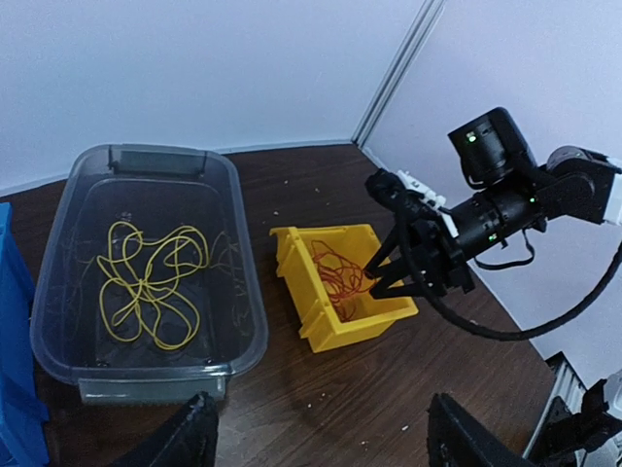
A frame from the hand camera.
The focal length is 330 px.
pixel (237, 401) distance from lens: 0.301 m
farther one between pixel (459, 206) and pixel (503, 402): pixel (503, 402)
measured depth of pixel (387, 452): 0.316 m
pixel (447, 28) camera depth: 0.566 m
